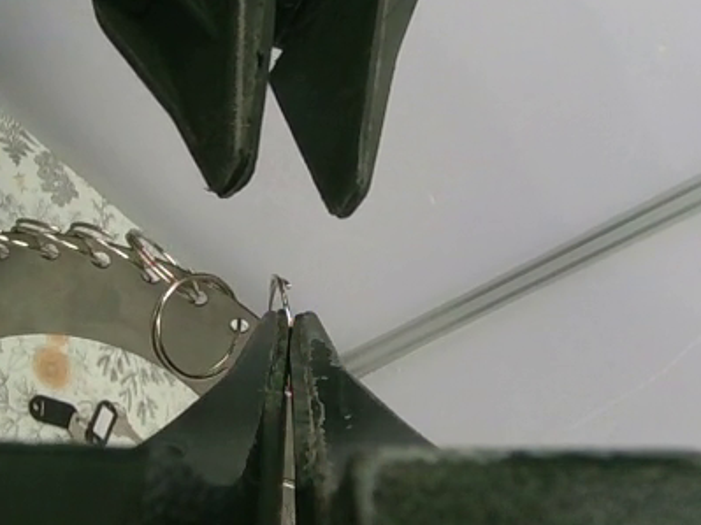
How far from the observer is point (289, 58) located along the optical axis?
21.1 centimetres

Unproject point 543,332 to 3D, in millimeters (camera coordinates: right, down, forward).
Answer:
(250, 91, 920)

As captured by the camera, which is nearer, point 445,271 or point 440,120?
point 440,120

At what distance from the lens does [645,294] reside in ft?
2.854

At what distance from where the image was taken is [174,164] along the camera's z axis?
806 millimetres

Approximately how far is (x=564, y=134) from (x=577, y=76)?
2.94 inches

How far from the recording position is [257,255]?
91.0 cm

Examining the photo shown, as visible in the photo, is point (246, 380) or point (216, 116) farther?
point (216, 116)

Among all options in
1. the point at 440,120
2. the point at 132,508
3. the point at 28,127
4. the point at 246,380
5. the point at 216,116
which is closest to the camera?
the point at 132,508

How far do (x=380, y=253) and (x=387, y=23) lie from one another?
745mm

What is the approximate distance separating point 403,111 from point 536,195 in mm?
221

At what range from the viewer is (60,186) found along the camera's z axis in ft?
2.243

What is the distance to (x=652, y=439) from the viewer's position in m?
0.761

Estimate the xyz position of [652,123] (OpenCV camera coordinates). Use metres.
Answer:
(0.358, -0.166, 0.838)

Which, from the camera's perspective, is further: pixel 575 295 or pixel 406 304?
pixel 406 304

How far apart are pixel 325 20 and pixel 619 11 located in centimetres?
64.4

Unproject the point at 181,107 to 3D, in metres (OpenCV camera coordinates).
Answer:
(-0.043, -0.039, 0.170)

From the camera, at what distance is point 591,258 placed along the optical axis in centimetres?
93.9

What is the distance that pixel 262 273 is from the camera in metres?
0.932

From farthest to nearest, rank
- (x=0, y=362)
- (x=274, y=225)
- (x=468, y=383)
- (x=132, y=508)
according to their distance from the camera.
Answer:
(x=468, y=383), (x=274, y=225), (x=0, y=362), (x=132, y=508)

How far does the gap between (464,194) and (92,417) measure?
52.1 cm

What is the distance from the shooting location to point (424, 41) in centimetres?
73.7

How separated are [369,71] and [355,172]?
2.7 cm
